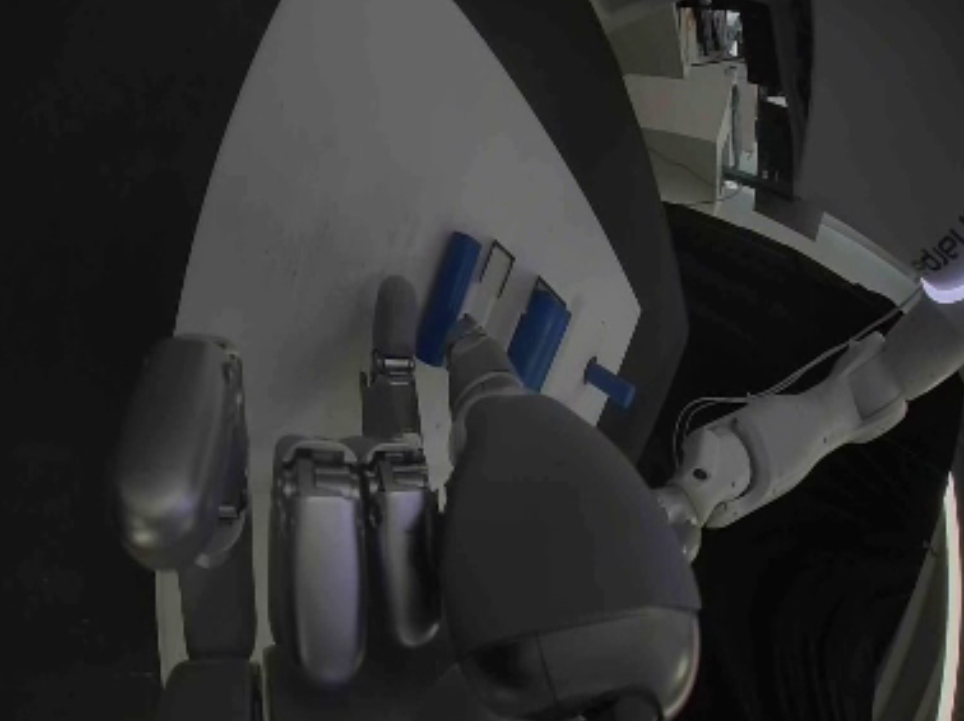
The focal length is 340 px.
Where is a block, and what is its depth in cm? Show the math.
Location: (541, 329)
Endpoints: (518, 326), (561, 344)
Size in pixels = sqrt((561 - 518)**2 + (344 - 326)**2) = 47 px
Actual size ~ 2.5 cm
Depth = focal length * actual size / size in pixels = 340 * 2.5 / 47 = 18.1 cm
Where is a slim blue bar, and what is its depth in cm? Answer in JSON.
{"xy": [455, 294], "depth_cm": 14.5}
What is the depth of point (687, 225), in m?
1.130
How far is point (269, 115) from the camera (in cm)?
8.7
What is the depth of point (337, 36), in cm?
8.9
